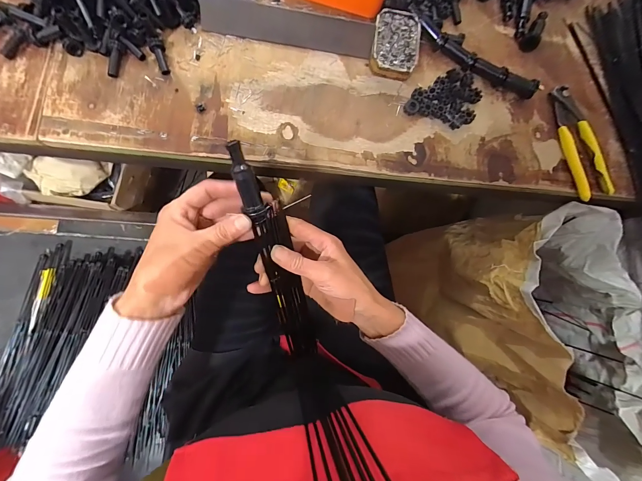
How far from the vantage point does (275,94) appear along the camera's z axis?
376 millimetres

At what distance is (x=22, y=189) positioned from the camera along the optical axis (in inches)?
30.48

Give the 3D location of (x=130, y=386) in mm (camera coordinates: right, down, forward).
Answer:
(-186, 142, 287)

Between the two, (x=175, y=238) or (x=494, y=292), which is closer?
(x=175, y=238)

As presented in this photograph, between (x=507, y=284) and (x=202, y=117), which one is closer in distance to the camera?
(x=202, y=117)

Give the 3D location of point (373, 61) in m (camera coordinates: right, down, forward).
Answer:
(0.068, -0.231, 0.380)

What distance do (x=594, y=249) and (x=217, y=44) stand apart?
1.999ft

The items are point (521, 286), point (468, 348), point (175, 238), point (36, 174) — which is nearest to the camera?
point (175, 238)

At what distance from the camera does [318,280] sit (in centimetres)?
29.3

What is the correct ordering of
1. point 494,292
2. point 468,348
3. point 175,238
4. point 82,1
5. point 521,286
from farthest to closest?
point 468,348 > point 494,292 > point 521,286 > point 82,1 > point 175,238

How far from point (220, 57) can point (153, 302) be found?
1.010ft

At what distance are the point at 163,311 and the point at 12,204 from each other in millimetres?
940

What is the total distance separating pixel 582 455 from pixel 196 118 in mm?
636

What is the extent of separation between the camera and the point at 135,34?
1.134 ft

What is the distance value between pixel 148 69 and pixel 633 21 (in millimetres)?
682

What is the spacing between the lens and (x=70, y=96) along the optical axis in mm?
338

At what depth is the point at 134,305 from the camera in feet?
0.841

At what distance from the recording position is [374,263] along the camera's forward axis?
455mm

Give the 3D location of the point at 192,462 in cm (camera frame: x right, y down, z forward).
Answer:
(-9.6, 16.5, 21.9)

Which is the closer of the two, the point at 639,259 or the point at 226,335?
the point at 226,335

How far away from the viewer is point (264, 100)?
37.3cm

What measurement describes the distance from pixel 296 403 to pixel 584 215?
48.3 centimetres

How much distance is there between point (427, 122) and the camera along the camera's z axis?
0.397 m
